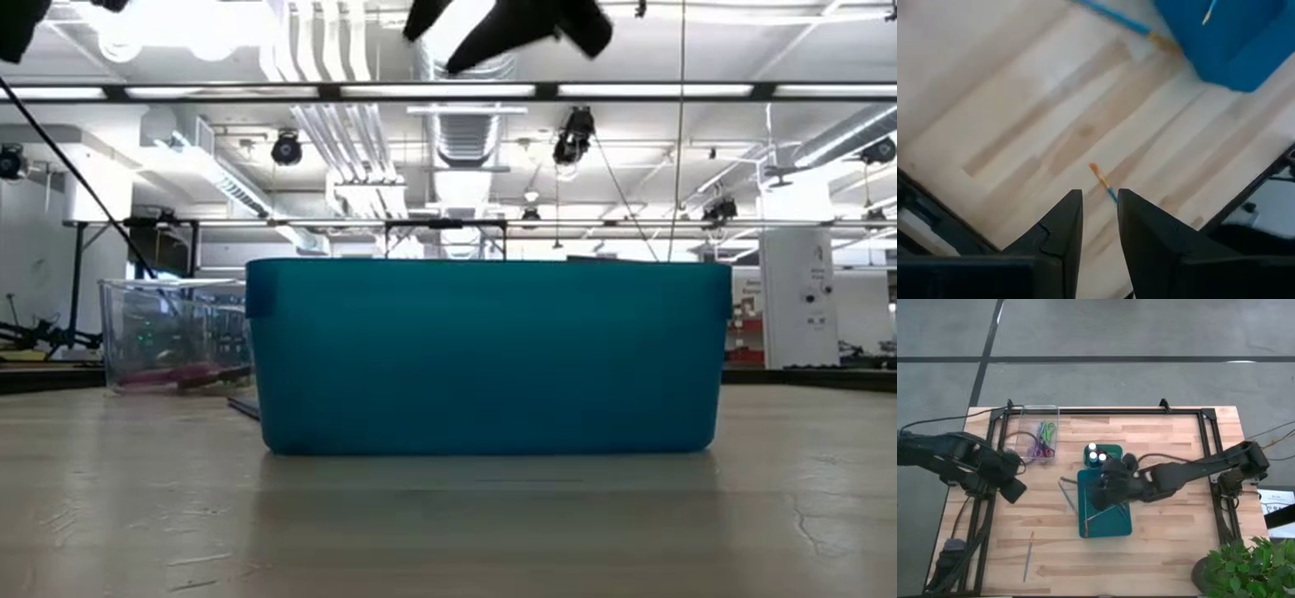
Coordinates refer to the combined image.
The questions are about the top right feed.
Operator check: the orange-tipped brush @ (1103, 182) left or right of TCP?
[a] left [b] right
[b]
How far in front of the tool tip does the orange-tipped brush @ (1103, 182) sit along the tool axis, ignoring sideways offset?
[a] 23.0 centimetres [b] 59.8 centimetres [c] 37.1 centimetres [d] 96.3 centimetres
[a]
